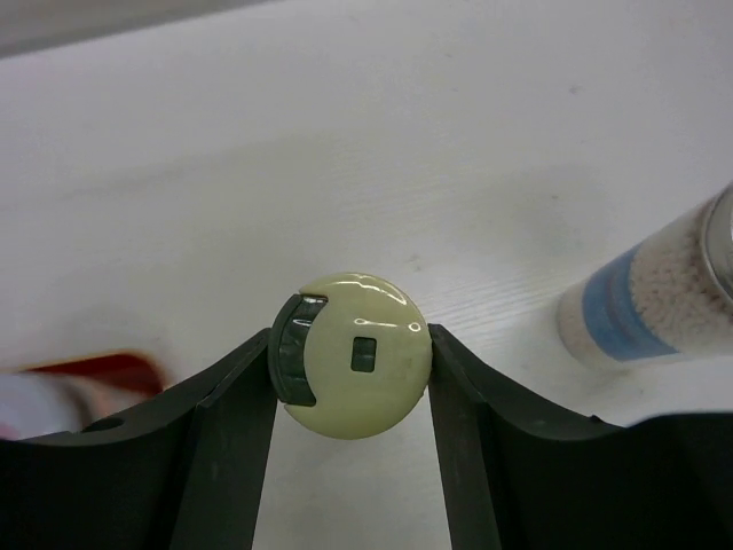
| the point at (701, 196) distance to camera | 30.5 centimetres |
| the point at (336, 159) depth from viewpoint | 32.3 centimetres |
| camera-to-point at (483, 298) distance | 29.0 centimetres |
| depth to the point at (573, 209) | 30.6 centimetres |
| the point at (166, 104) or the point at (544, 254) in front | the point at (544, 254) |
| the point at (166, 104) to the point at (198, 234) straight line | 11.4 centimetres |
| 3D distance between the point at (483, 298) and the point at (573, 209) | 9.0 centimetres |
